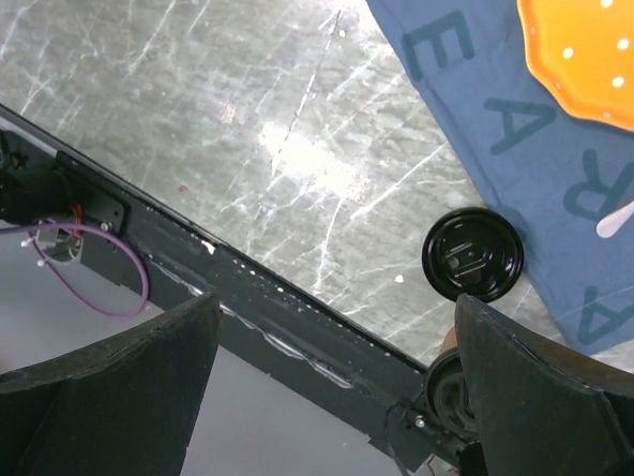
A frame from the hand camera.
Q: Measure the sideways offset of the cloth seen at (482,104) from the jaws. Measure in metres.
A: 0.12 meters right.
Q: Robot self-check: advance 0.2 meters in gripper direction; still short of the plate seen at (610,56)? True or false?
A: True.
Q: I need the approach-axis distance from the fingertips to the cloth seen at (482,104). Measure in metres.
A: About 0.26 meters.
Q: For alignment with the plate seen at (610,56), would you move the gripper left or right?
A: Right.
